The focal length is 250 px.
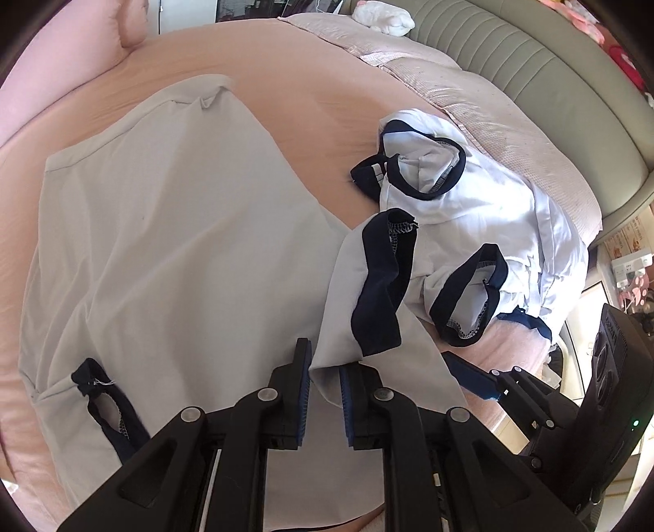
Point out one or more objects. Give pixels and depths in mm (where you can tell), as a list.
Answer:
- grey-green headboard (531, 69)
- white plush toy (384, 16)
- white T-shirt (163, 245): 130 mm
- quilted blanket (469, 102): 409 mm
- pink bed sheet (307, 90): 317 mm

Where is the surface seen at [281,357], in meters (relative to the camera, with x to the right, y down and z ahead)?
(-0.022, 0.040, 0.125)

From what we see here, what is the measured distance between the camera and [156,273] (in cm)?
11.7

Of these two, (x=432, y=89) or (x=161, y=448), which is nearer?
(x=161, y=448)

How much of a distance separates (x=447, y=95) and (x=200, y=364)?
66.2 cm

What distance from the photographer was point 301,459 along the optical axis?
0.387 feet

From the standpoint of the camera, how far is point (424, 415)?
71 millimetres

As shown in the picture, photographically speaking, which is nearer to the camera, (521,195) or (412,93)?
(521,195)

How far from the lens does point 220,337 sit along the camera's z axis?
123 mm

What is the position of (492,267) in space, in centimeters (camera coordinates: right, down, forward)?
(13.7, -1.0, 17.1)

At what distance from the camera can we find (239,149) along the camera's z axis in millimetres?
194

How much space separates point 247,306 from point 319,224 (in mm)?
70

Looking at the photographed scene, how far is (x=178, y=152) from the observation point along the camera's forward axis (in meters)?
0.160

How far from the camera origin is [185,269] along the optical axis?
0.414 feet

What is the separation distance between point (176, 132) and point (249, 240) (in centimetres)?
14.2

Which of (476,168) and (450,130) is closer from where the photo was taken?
(476,168)

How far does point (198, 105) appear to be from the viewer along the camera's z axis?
0.197m

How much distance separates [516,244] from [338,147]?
0.225 meters
